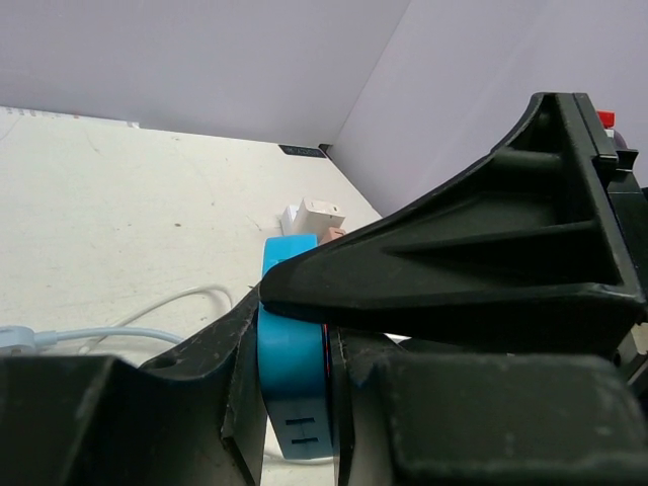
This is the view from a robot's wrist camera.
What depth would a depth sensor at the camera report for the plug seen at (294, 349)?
Estimated at 96mm.

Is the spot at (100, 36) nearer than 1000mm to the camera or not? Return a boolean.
true

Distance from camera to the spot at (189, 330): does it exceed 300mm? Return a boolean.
true

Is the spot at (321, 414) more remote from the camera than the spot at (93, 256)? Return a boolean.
false

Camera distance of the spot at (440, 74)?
693mm or so.

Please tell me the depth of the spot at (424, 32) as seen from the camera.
Its depth is about 710mm.

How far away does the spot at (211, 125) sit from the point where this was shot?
It's roughly 702mm from the lens.

